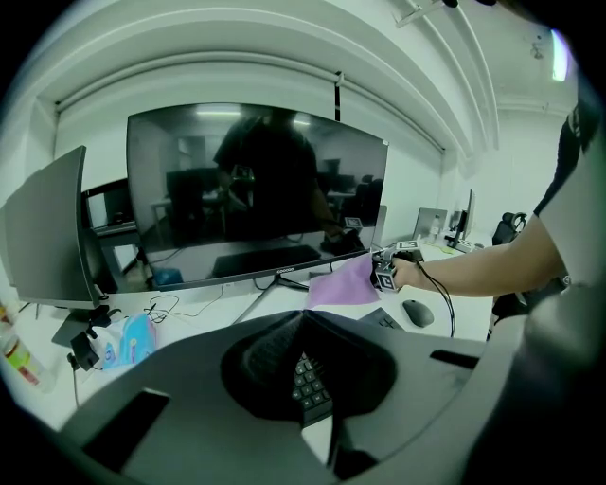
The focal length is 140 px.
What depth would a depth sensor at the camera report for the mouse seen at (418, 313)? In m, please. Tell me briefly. Around 0.348 metres.
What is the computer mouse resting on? The white desk
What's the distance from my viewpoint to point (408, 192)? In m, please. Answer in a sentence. That's 1.139 metres.
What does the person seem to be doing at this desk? They seem to be handling a purple cloth near the monitor with a hand-held device.
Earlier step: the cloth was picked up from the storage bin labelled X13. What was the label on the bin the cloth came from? The cloth came from the bin labelled X13.
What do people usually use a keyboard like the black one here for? Typing on a computer
